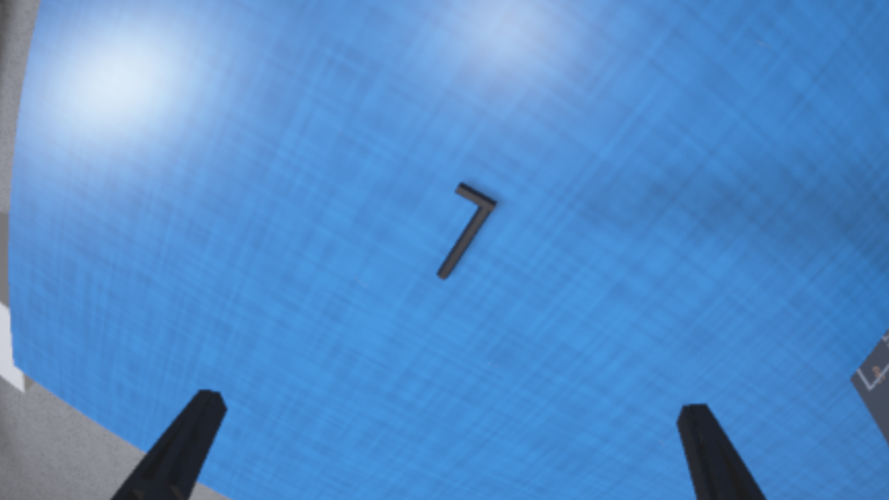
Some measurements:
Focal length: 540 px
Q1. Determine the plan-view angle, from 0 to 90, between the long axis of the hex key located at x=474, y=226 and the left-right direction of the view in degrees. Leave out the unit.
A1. 62

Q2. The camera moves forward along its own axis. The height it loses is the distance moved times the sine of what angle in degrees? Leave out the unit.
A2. 61

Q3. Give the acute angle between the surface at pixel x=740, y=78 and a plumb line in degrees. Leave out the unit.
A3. 90

